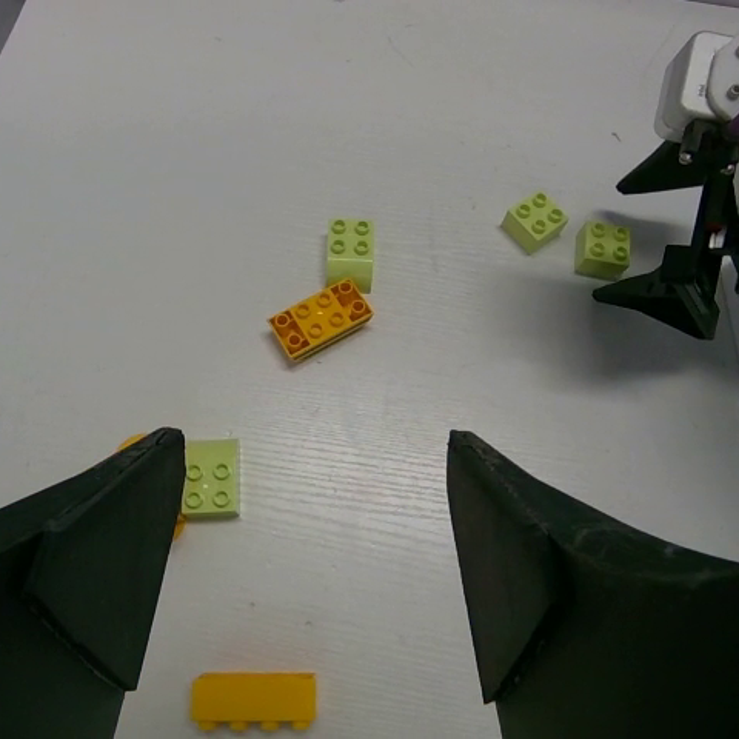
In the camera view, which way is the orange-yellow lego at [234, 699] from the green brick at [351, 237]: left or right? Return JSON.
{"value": "left"}
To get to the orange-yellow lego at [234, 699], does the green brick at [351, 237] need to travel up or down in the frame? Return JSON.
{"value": "down"}
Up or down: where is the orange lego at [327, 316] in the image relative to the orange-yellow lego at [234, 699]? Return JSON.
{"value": "up"}
